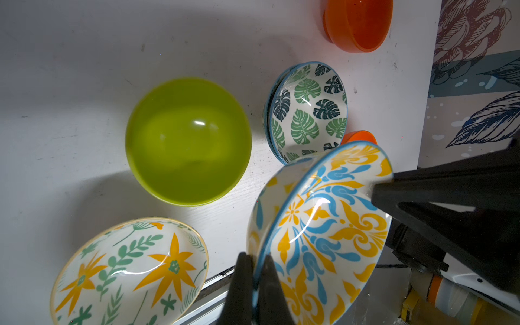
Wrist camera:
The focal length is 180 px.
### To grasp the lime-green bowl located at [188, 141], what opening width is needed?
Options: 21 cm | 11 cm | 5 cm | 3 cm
11 cm

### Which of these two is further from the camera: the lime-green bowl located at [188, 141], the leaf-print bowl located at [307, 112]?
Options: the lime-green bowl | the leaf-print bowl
the leaf-print bowl

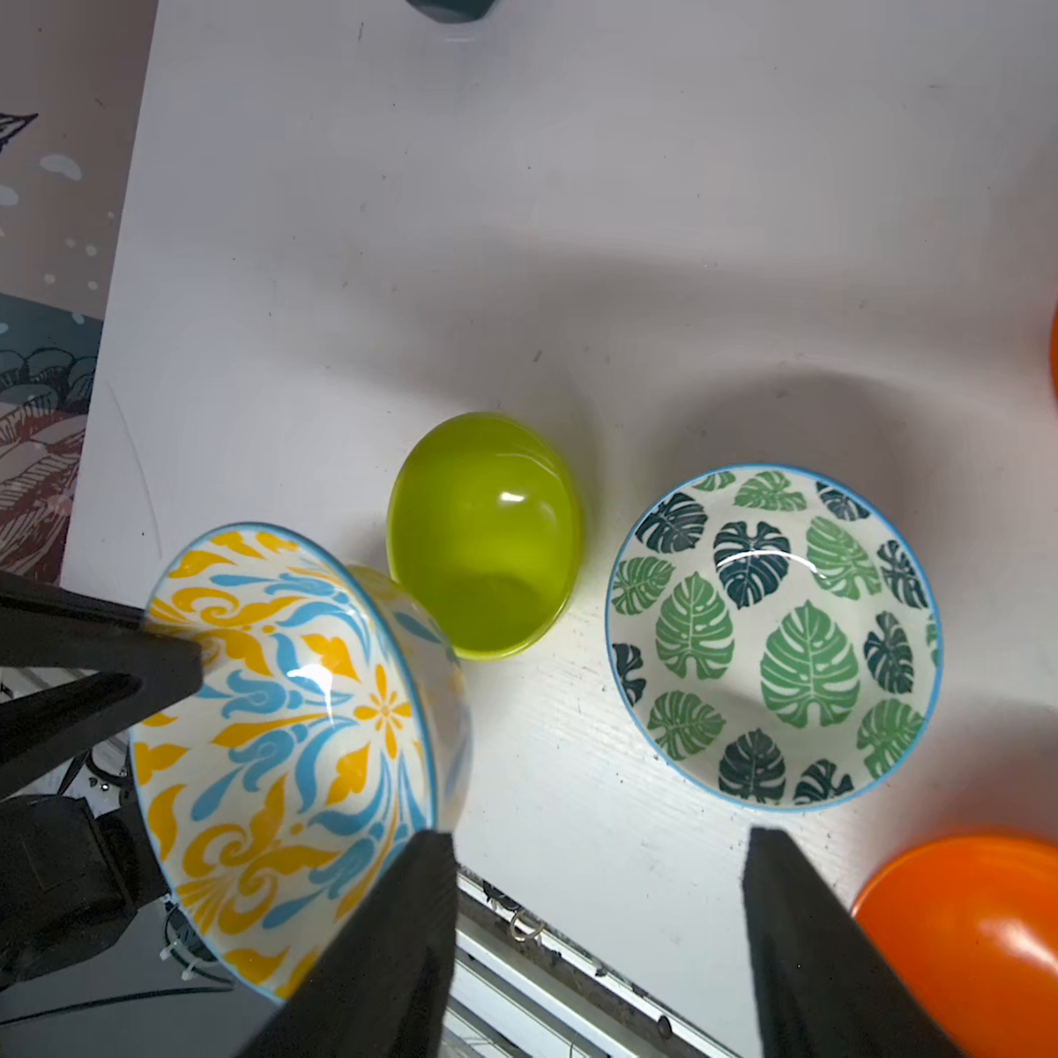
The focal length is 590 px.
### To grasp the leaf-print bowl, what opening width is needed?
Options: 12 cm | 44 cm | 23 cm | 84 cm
12 cm

